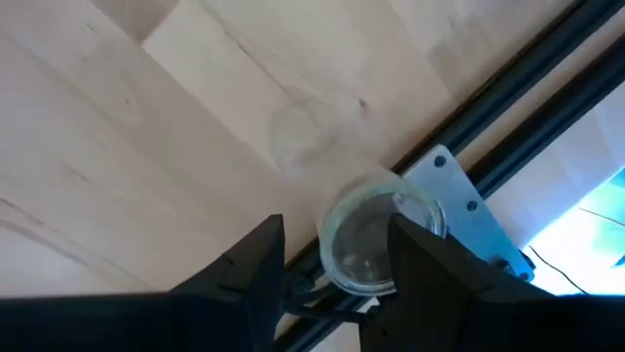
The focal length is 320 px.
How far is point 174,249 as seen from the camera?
0.25m

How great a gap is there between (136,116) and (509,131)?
0.922ft

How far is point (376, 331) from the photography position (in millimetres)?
163

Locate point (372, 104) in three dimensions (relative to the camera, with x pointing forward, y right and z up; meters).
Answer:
(0.236, 0.046, 0.054)

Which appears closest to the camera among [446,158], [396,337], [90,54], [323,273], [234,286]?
[234,286]

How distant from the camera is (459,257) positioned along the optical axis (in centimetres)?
7.4

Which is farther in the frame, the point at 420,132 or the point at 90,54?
the point at 420,132

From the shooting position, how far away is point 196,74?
0.21m

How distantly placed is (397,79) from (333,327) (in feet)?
0.69

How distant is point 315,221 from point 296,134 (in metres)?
0.07

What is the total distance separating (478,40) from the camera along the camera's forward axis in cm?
23.3

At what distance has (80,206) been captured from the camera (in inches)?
8.87

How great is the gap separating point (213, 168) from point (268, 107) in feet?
0.20

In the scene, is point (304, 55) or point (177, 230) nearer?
point (304, 55)

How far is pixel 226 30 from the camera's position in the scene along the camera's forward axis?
0.20 meters

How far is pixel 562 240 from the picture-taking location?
1.006ft

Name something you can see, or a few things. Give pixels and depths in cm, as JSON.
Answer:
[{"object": "metal bracket", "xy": [454, 191], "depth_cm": 25.2}]

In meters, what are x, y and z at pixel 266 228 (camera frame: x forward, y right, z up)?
(0.092, -0.013, -0.015)
